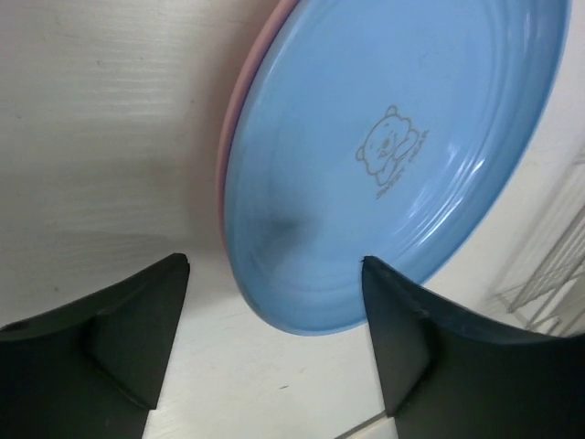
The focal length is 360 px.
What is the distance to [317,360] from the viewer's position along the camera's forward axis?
305mm

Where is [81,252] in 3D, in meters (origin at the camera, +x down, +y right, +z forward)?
(0.012, -0.080, 0.140)

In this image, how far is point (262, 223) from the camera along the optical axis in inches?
6.32

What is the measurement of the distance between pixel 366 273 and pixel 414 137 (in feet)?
0.28

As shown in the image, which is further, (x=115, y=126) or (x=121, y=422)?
(x=115, y=126)

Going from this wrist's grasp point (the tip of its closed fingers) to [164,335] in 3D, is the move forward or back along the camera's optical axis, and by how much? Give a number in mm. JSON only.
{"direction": "back", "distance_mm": 26}

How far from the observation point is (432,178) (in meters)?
0.21

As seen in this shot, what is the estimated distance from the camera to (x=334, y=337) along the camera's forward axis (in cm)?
29.6

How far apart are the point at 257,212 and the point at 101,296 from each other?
0.240 feet

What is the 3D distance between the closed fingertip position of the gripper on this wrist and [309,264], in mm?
51

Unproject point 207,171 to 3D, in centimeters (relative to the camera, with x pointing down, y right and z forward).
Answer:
(-2.1, -3.2, 14.8)

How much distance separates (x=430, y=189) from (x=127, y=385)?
191 millimetres

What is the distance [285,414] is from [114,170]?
29.7cm

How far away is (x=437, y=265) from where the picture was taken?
0.776 ft

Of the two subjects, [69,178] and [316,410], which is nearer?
[69,178]

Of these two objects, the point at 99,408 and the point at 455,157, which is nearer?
the point at 99,408

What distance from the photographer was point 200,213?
158mm

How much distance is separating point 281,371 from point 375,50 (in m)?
0.24

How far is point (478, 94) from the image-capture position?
7.54 inches

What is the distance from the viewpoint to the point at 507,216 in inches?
13.29

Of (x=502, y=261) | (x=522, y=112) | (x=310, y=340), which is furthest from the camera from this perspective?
(x=502, y=261)

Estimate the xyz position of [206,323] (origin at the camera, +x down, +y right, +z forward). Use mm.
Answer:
(57, -45, 203)

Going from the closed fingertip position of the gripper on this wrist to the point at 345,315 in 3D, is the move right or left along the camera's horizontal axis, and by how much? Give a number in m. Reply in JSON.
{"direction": "right", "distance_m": 0.040}

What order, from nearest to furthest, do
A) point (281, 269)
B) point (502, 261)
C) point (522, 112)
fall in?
point (281, 269) → point (522, 112) → point (502, 261)

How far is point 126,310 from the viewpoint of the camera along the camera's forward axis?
9.5 cm

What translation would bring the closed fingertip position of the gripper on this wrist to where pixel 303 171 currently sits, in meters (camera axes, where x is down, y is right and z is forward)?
(-0.039, 0.013, 0.008)

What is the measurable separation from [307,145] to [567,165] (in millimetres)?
323
